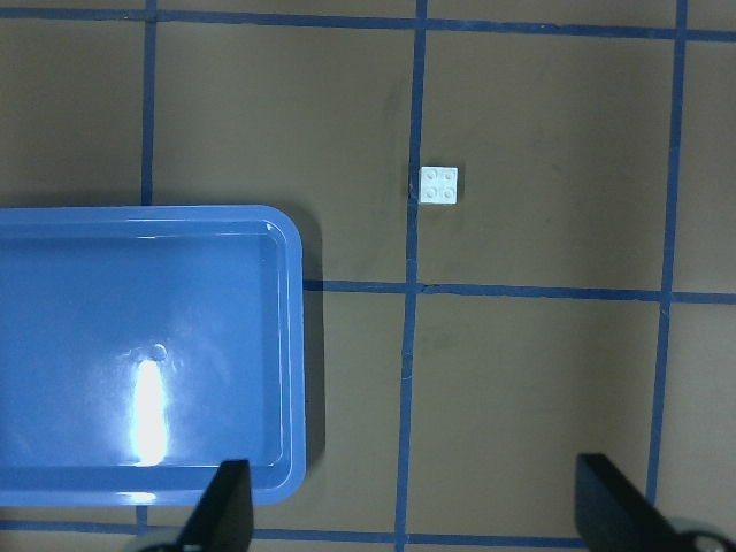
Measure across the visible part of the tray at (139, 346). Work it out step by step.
Actual size ≈ 26.7 cm
Edge pixels: (161, 206), (161, 505)
Size in the image = 505 − 206 = 299 px
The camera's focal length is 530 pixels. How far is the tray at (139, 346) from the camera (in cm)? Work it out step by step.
Depth = focal length × actual size / size in the image = 530 × 26.7 / 299 = 47.3 cm
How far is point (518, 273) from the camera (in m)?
0.50
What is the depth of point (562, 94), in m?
0.49
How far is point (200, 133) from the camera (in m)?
0.49
